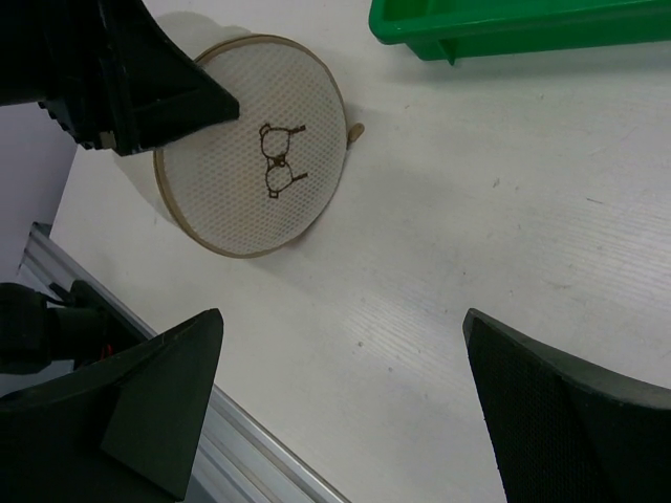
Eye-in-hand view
From the look of it, the point at [106, 209] is fifty-seven centimetres from the camera.
Of the point at [509, 299] and the point at [14, 309], the camera is farther from the point at [14, 309].
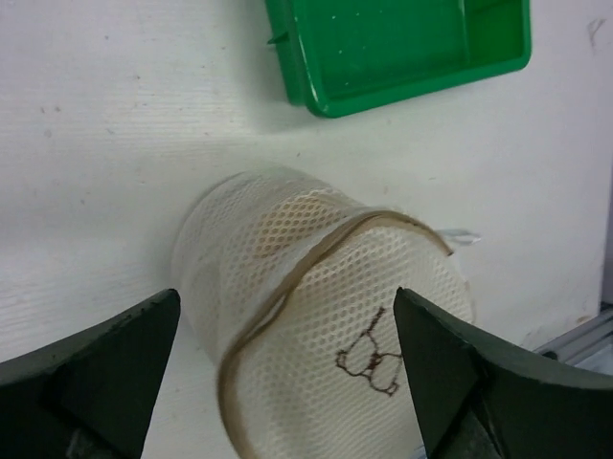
From the look of it, the point at [108, 199] is twenty-five centimetres from the camera.
Of the point at [437, 238] and the point at [512, 260], the camera is farther from the point at [512, 260].
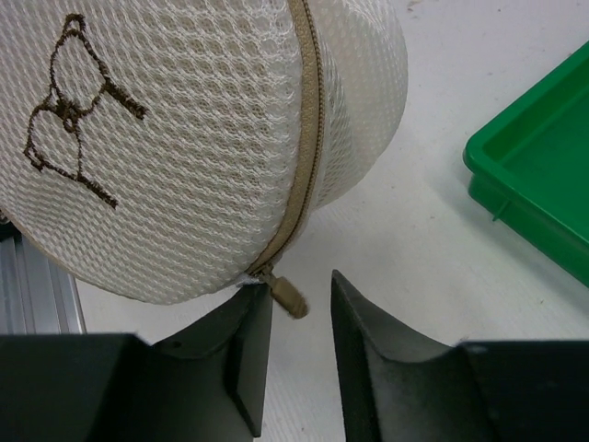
From the look of it, the point at [340, 231] is thirty-two centimetres from the camera.
Of the point at [391, 263] and the point at [431, 45], the camera is farther from the point at [431, 45].
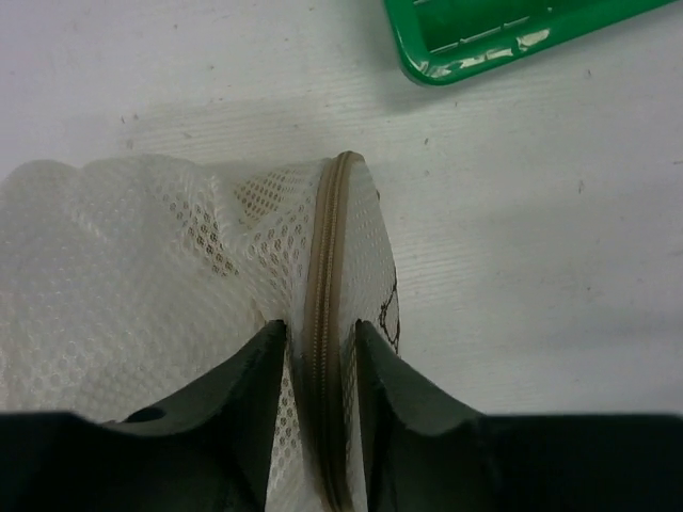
From the look of it, the point at [49, 329] is seventeen centimetres from the camera.
Of the point at [175, 332] and the point at [650, 61], the camera is farther from the point at [650, 61].
